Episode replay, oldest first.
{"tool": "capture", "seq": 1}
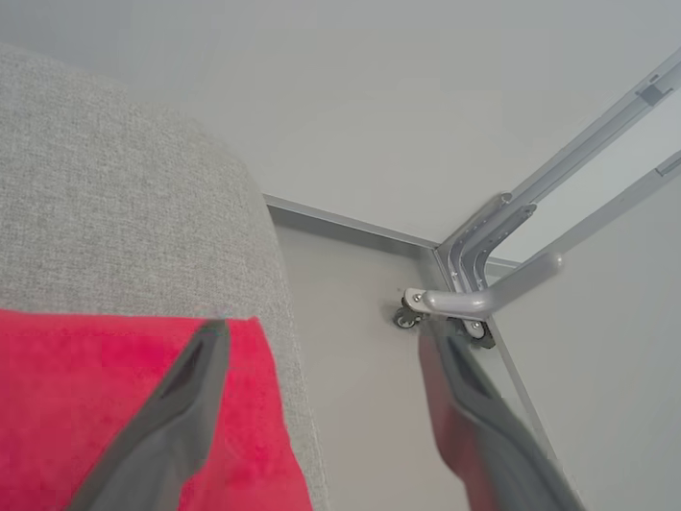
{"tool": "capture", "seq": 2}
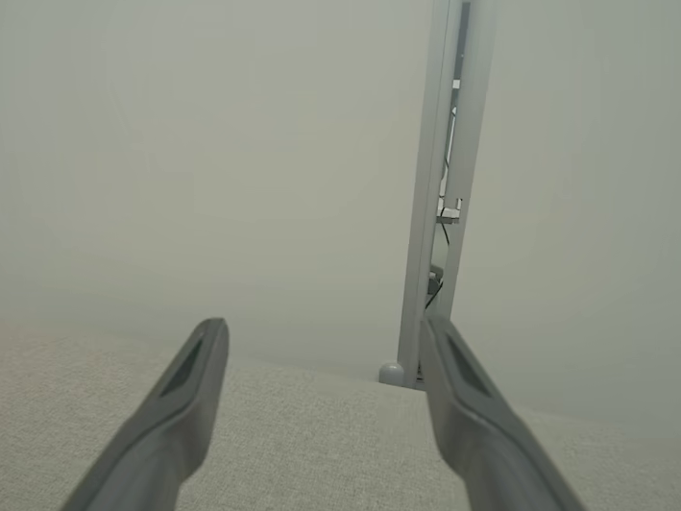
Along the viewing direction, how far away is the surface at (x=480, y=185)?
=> Estimated at 0.637 m.
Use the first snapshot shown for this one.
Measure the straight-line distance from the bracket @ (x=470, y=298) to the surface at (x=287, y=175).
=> They're about 0.384 m apart.
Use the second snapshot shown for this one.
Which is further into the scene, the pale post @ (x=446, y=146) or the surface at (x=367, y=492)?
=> Farther: the pale post @ (x=446, y=146)
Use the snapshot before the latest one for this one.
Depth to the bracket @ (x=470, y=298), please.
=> That's 0.832 m.
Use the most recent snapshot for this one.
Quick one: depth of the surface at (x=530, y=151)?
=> That's 0.612 m.
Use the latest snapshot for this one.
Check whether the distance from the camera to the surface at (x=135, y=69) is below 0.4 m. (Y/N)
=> N
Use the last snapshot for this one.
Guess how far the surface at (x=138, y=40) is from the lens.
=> It's 0.668 m away.
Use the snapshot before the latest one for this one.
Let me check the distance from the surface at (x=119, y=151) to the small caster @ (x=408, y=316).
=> 0.624 m
